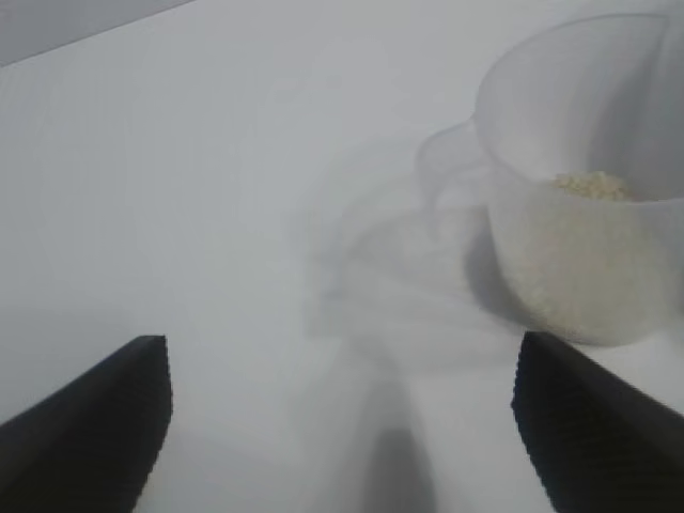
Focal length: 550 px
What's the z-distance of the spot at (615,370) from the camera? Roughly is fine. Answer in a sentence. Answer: The range from the camera to the spot at (615,370) is 18 centimetres.
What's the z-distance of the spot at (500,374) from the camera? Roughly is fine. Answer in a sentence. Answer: The range from the camera to the spot at (500,374) is 19 centimetres.
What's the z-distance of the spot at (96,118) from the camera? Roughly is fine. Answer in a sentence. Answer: The range from the camera to the spot at (96,118) is 35 centimetres.
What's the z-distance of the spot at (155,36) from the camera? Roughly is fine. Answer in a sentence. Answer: The range from the camera to the spot at (155,36) is 40 centimetres.
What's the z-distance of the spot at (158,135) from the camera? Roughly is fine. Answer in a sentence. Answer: The range from the camera to the spot at (158,135) is 32 centimetres.
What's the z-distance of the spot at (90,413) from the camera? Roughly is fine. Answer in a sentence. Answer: The range from the camera to the spot at (90,413) is 9 centimetres.
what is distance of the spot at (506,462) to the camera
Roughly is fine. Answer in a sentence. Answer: The distance from the camera to the spot at (506,462) comes out to 17 centimetres.
